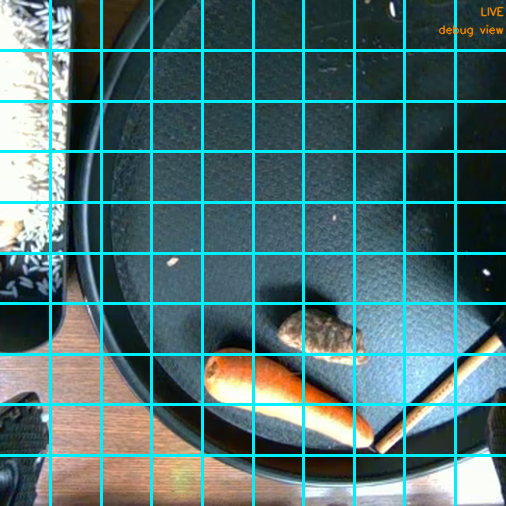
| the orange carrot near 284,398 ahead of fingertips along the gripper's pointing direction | 14.2 centimetres |
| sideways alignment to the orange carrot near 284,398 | 0.9 centimetres right |
